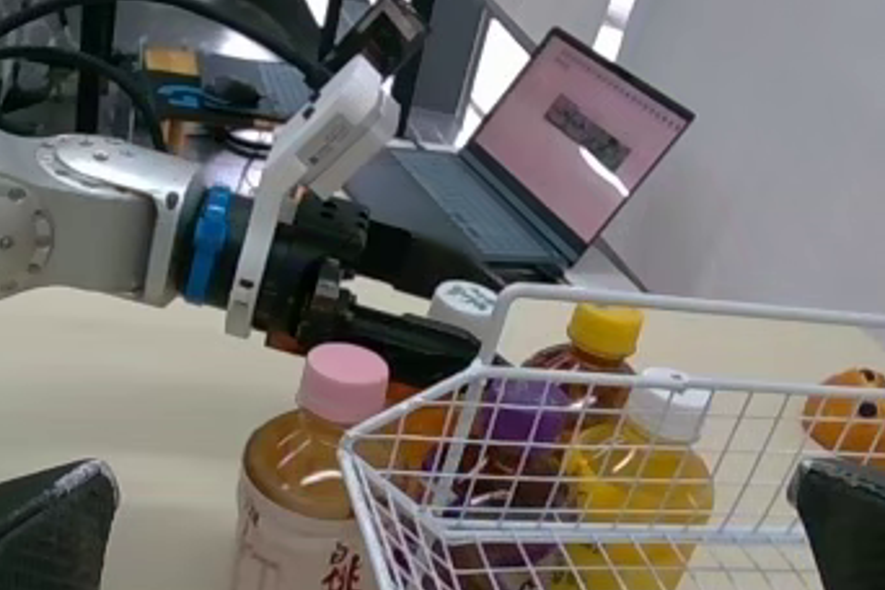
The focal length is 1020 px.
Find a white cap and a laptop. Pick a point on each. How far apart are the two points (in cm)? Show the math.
White cap: at (671, 412), depth ≈ 36.7 cm
Laptop: at (578, 133), depth ≈ 117.1 cm
Difference in the image plane ≈ 33.5 cm
Depth difference = 117.1 - 36.7 = 80.4 cm
Straight-line distance = √(difference in the image plane² + depth difference²) = √(33.5² + 80.4²) = 87.1 cm
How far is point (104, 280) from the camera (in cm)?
38.6
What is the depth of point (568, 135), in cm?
118.1
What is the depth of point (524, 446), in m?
0.35
